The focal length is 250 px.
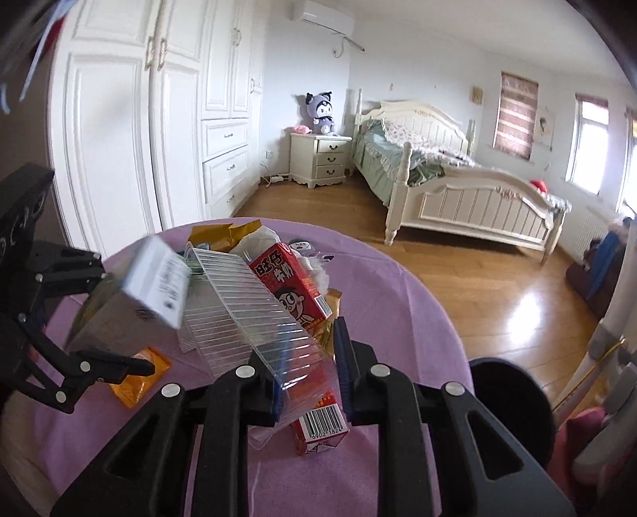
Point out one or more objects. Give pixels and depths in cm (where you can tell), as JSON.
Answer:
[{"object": "orange packet", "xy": [137, 381], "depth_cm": 18.2}, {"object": "dark round container", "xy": [509, 397]}, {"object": "clear ribbed plastic tray", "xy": [247, 310]}]

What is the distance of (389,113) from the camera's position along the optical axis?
2.85 metres

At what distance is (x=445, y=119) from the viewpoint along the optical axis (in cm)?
279.4

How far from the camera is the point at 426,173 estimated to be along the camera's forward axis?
4.517ft

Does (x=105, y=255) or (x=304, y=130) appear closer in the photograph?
(x=105, y=255)

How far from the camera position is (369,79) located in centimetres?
262.9

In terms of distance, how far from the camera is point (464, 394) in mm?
68

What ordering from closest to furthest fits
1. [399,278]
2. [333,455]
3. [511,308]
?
[333,455] → [399,278] → [511,308]

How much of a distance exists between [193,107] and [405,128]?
114.58 inches

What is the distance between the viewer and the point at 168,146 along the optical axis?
78.8 centimetres

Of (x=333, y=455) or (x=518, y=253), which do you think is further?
(x=518, y=253)

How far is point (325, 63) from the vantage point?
7.602 feet

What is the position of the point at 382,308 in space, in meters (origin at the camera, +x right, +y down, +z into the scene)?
(0.090, 0.055, 0.303)

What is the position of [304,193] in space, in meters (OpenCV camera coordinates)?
(-0.083, -0.759, 2.501)

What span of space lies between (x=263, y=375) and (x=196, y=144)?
1282 mm

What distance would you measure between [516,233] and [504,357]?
1.35m

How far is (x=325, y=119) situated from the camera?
2569mm

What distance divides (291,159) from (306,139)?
359 millimetres
